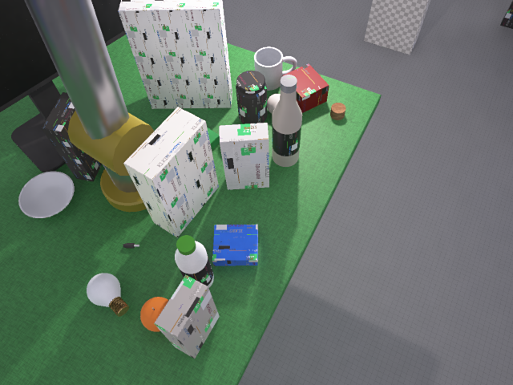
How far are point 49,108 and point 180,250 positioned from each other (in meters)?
0.53

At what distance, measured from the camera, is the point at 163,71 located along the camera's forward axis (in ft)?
3.18

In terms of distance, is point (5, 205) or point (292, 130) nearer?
point (292, 130)

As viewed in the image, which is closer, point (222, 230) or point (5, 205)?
point (222, 230)

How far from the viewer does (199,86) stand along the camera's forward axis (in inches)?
39.55

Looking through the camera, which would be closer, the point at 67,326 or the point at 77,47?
the point at 77,47

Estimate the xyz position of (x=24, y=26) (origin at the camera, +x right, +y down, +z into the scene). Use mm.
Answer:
(-435, -312, 822)

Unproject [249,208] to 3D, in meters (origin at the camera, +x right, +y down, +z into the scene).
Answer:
(-0.014, 0.033, 0.921)

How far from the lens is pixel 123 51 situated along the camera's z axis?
1183mm

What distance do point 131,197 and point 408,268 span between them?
129.6 cm

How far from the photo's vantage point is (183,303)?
65.2 cm

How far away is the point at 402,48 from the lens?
7.962 feet

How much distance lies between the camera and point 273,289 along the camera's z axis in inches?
32.63

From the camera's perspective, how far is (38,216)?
896 mm

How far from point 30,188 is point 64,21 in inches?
19.27

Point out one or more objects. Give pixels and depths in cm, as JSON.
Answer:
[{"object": "bottle", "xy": [286, 124], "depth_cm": 85.1}, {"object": "cylinder", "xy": [337, 111], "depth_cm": 101.8}]

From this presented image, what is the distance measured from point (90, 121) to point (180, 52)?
288 mm

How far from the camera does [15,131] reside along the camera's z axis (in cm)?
103.8
